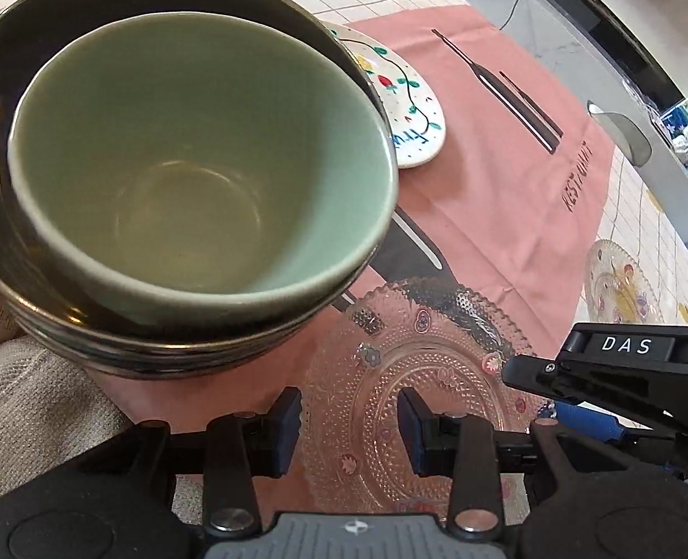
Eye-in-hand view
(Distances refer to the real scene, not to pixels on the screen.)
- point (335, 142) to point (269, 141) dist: 23 millimetres
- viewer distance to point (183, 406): 143 millimetres
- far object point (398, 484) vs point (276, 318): point (398, 484)
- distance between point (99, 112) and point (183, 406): 106 millimetres
